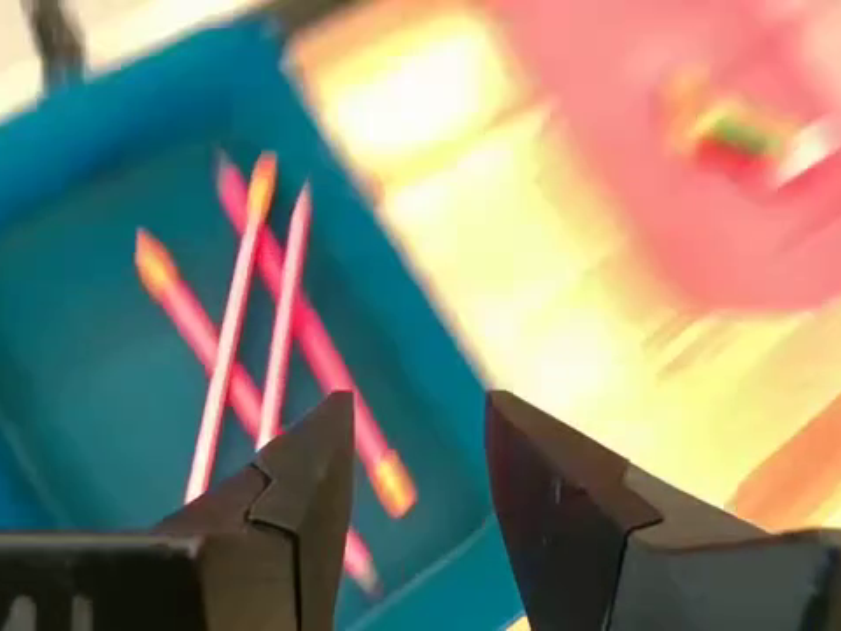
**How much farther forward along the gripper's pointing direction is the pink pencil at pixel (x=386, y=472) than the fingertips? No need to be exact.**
12 centimetres

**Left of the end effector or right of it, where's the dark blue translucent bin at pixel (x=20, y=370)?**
Left

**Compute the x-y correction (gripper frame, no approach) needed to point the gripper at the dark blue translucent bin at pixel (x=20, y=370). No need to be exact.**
Left 17 centimetres and down 5 centimetres

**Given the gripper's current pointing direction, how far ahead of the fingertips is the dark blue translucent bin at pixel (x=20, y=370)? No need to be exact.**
13 centimetres

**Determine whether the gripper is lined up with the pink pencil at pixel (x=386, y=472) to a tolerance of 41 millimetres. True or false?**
False

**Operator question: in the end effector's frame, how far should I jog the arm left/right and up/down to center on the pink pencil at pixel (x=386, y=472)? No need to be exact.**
Left 1 centimetre and down 10 centimetres

